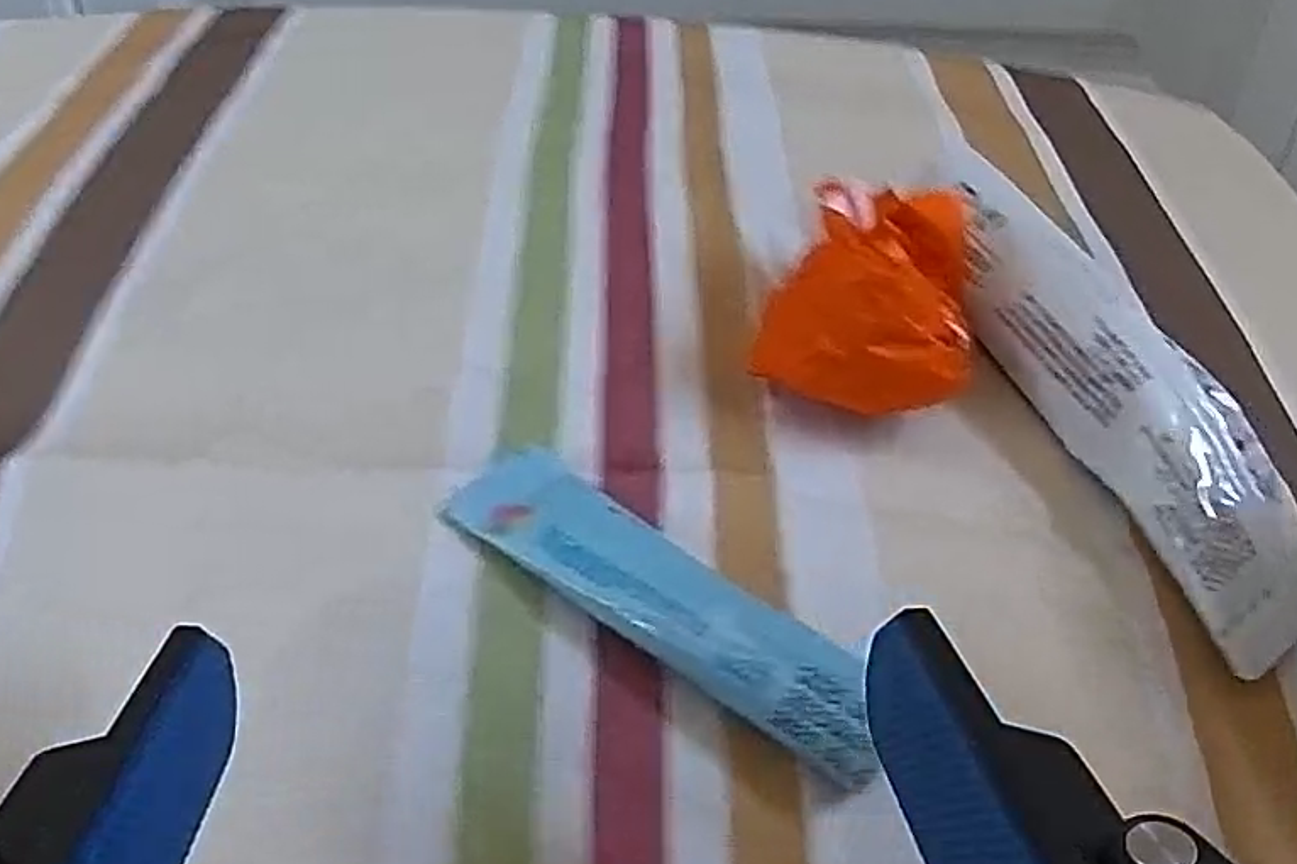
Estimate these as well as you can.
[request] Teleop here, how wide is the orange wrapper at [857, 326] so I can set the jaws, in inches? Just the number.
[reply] 1.5
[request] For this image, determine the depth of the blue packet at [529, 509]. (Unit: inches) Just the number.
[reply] 7.1
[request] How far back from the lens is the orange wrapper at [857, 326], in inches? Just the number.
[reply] 7.3
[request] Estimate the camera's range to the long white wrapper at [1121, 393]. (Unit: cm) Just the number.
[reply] 18.3
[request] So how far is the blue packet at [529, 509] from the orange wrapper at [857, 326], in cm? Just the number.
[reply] 6.9
